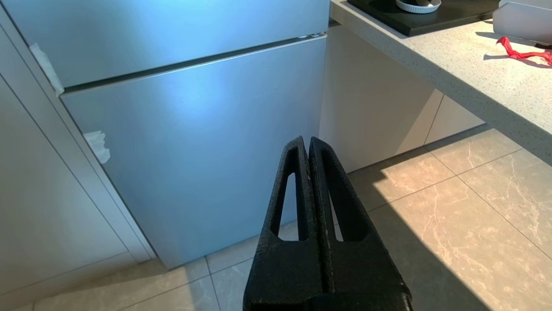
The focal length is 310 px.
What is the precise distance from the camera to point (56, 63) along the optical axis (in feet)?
1.976

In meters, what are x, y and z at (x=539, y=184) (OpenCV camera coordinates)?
(1.175, 0.130, 1.385)

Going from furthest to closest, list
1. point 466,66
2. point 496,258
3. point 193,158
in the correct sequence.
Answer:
point 496,258, point 193,158, point 466,66

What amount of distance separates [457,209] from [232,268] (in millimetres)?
956

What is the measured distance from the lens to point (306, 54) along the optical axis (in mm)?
805

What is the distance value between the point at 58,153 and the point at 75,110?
8.10 inches

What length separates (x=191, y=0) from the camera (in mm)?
619

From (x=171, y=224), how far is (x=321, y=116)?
1.981 ft

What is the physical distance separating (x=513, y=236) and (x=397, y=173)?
0.498m

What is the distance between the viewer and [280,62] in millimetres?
788

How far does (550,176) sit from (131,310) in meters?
1.823

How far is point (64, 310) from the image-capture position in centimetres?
110.2

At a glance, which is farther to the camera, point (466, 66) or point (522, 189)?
point (522, 189)

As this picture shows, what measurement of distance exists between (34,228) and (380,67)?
45.61 inches

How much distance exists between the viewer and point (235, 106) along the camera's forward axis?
2.689 feet

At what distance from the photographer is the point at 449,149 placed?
1.563 meters

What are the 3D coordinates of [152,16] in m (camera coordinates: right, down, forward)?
(-0.235, -0.268, 0.611)

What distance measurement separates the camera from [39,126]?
0.748 m

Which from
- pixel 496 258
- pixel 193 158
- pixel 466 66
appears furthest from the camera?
pixel 496 258

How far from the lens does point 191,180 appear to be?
36.35 inches

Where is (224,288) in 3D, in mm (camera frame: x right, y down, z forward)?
(-181, 472, 1133)

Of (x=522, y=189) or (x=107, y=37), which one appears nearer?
(x=107, y=37)

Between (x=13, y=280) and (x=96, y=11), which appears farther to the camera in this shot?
(x=13, y=280)
